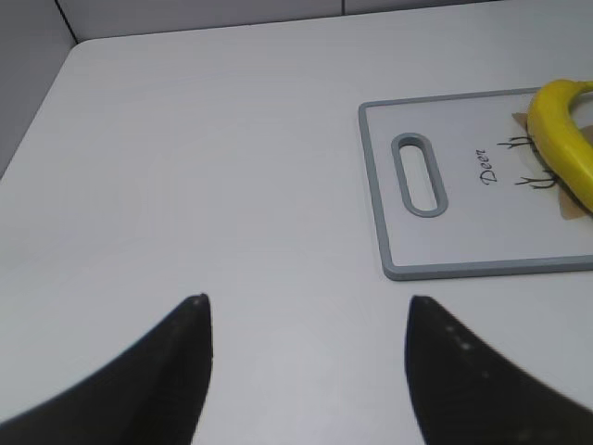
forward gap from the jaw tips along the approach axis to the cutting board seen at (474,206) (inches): 11.1
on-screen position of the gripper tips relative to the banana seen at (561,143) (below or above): below
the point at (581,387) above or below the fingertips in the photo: below
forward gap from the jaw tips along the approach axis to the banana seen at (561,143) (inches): 11.8
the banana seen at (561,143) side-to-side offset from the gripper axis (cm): right by 22.9
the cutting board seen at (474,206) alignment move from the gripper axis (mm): right by 156; down by 74
